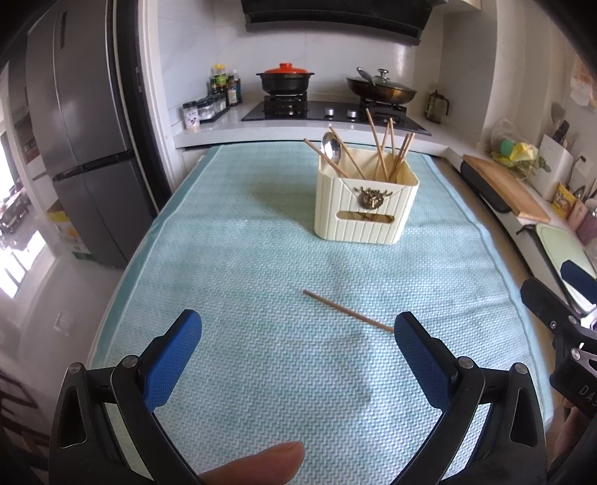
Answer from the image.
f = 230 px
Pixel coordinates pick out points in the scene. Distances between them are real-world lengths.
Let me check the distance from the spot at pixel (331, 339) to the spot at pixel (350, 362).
Straight line: 4.1 centimetres.
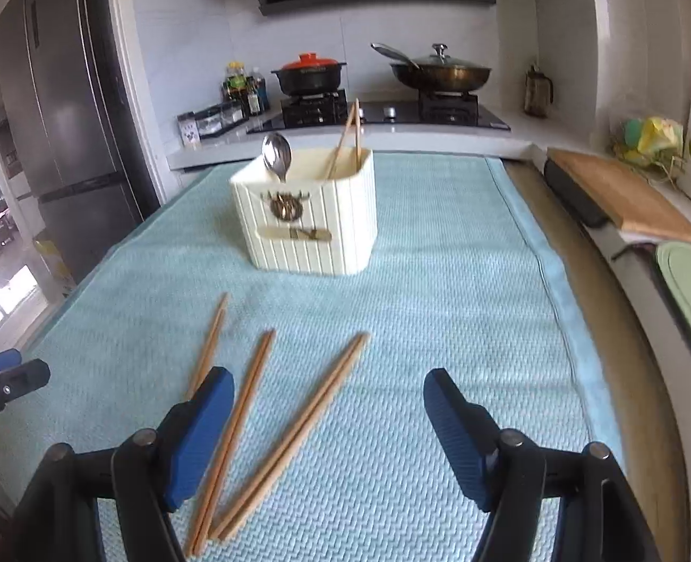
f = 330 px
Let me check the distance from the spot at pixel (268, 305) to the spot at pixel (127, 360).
Straight line: 18.8 centimetres.
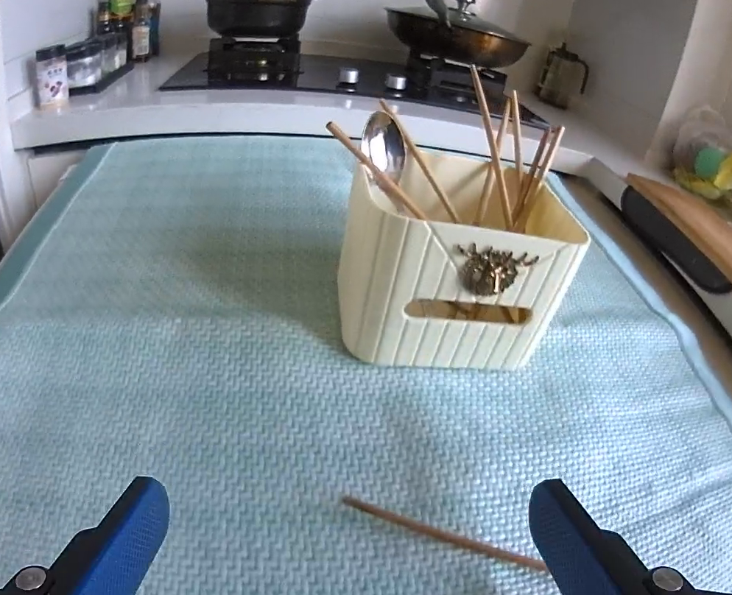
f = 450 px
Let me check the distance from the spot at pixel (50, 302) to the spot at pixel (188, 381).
Straight line: 16.4 centimetres.
